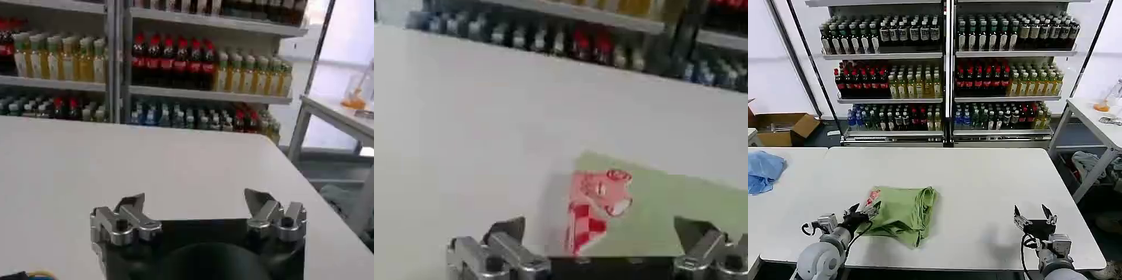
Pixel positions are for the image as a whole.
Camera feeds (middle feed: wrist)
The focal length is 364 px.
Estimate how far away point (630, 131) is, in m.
0.40
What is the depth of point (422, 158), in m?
0.30
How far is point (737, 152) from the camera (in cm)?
41.1
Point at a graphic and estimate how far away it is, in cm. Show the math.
Pixel: (593, 211)
Endpoints: (568, 210), (623, 212)
Apparent size = √((623 - 568)² + (212 - 210)²) = 55 px
Real size ≈ 4.4 cm
Depth = focal length × real size / apparent size = 364 × 4.4 / 55 = 29.1 cm
